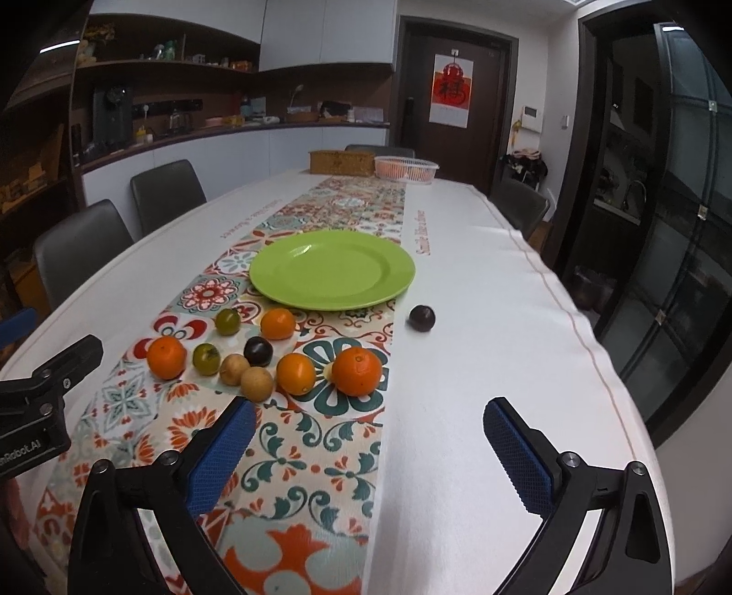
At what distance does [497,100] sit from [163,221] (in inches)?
100.74

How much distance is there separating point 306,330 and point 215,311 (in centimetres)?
12.1

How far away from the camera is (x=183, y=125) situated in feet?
3.804

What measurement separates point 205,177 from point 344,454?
62.10 inches

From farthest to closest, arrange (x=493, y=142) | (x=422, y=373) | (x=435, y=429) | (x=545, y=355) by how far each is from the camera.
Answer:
(x=493, y=142) → (x=545, y=355) → (x=422, y=373) → (x=435, y=429)

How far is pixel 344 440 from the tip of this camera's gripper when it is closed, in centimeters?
8.6

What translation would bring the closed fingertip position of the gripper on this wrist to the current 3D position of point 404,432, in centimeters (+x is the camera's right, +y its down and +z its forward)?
(2.5, 5.3, 7.2)

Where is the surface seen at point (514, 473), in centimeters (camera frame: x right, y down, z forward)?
(4.9, 5.4, 7.6)

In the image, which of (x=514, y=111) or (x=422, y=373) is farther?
(x=514, y=111)

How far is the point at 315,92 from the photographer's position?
172.9 centimetres

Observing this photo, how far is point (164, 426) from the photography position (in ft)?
0.572

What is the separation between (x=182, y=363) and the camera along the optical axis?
0.709 feet

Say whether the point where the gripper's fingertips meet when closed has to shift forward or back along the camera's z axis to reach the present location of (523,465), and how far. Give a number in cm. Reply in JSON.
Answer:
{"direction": "back", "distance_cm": 5.8}

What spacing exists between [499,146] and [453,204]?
1.719 meters

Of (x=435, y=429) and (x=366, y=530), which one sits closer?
(x=366, y=530)

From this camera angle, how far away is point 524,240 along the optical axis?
605 mm

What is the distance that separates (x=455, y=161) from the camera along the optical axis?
212.5 cm

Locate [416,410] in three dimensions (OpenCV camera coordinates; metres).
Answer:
(0.037, 0.077, 0.218)

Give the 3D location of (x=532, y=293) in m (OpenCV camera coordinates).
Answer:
(0.252, -0.034, 0.389)

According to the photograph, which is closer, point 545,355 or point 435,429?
point 435,429

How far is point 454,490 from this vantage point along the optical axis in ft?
0.534

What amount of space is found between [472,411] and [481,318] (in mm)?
140

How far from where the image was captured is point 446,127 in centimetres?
196.3

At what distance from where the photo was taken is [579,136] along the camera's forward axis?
1.159 metres

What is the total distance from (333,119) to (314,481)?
2.279 meters

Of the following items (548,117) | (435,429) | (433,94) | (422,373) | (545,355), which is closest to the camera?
(435,429)

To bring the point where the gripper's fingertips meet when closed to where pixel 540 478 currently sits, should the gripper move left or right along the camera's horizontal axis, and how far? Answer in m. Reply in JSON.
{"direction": "right", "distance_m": 0.047}
